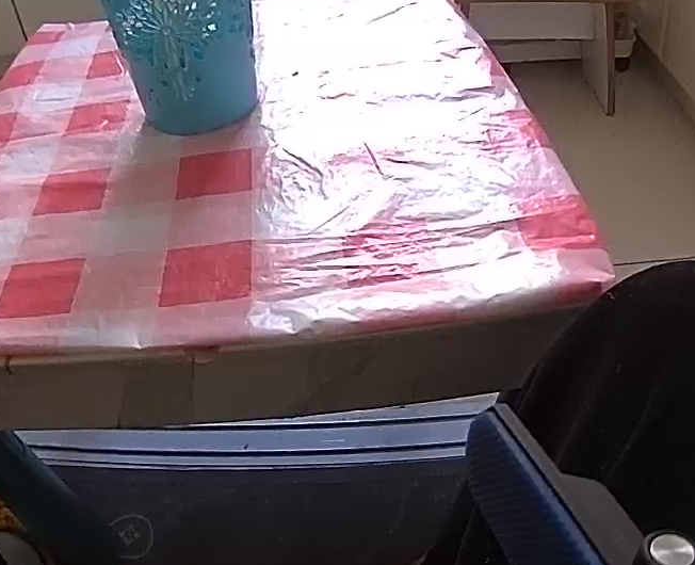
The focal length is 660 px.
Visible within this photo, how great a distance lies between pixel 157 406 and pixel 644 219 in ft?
3.003

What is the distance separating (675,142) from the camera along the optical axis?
1166 millimetres

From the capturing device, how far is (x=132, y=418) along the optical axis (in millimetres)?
414

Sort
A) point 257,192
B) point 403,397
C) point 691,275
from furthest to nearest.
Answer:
1. point 257,192
2. point 403,397
3. point 691,275

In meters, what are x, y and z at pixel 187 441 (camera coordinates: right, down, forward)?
(-0.197, 0.204, 0.799)

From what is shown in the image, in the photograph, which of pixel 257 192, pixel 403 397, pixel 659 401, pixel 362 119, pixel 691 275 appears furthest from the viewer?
pixel 362 119

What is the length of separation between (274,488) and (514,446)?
2.271ft

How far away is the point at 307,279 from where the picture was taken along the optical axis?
39.6cm

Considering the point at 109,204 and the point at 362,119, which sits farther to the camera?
the point at 362,119

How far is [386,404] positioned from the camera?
0.424 meters

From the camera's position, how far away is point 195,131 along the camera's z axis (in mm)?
523

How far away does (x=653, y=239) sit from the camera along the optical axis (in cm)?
101.1

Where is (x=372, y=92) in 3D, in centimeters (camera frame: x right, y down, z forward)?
(2.5, -16.1, 54.8)

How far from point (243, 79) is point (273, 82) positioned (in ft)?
0.193

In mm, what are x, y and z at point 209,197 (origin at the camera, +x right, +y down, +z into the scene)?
(-99, -61, 464)

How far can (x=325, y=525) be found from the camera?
72.1 cm

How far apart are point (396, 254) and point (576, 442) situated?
0.615 feet

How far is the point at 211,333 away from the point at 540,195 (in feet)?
0.775

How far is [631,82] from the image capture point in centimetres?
130.8

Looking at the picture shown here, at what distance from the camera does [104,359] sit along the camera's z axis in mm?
365

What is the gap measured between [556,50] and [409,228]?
3.682 ft

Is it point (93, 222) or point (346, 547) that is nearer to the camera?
point (93, 222)
